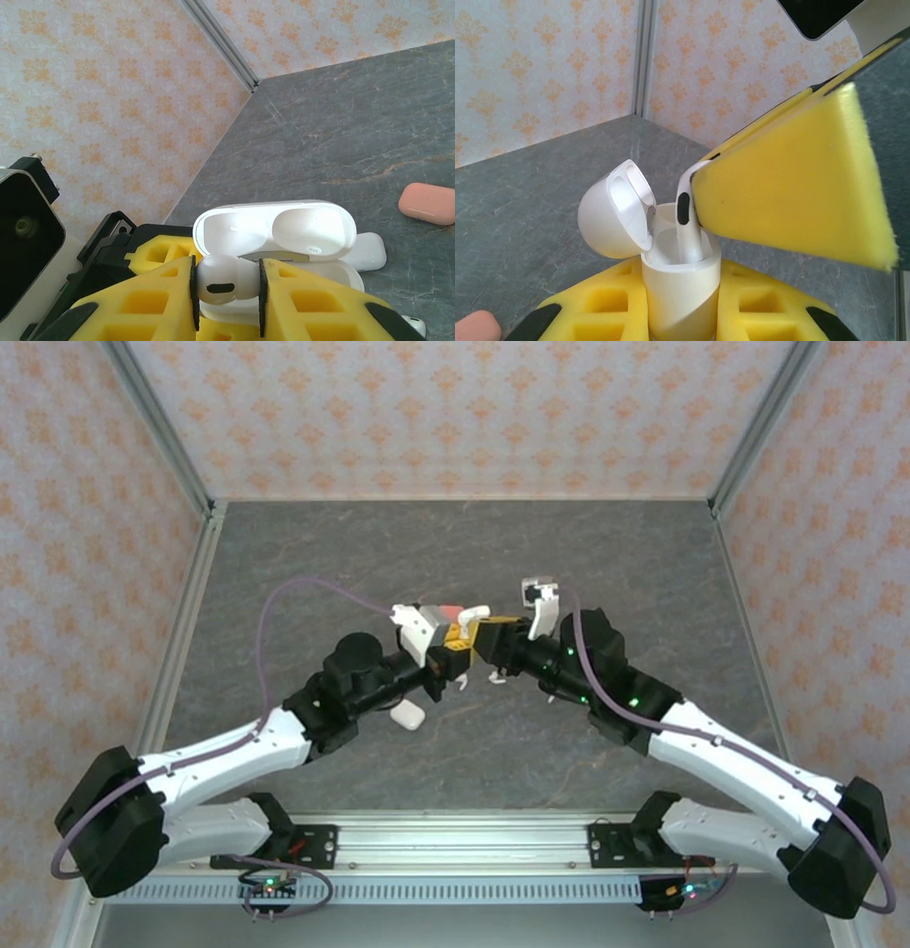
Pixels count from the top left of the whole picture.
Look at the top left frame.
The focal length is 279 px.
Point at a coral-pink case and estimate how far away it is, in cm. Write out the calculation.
Location: (428, 202)
Edges: (424, 221), (432, 185)
Span in the image = sqrt((432 - 424)**2 + (221 - 185)**2) = 37 px
Real span ~ 4.4 cm
Depth = focal length * real span / span in the image = 279 * 4.4 / 37 = 33.2 cm
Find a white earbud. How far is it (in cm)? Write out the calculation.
Location: (226, 278)
Edges: (228, 256), (228, 302)
Span in the image = 302 - 256 = 46 px
Real span ~ 1.4 cm
Depth = focal length * real span / span in the image = 279 * 1.4 / 46 = 8.5 cm
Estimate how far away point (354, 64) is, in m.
0.596
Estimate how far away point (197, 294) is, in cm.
7.8
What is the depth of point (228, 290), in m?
0.081
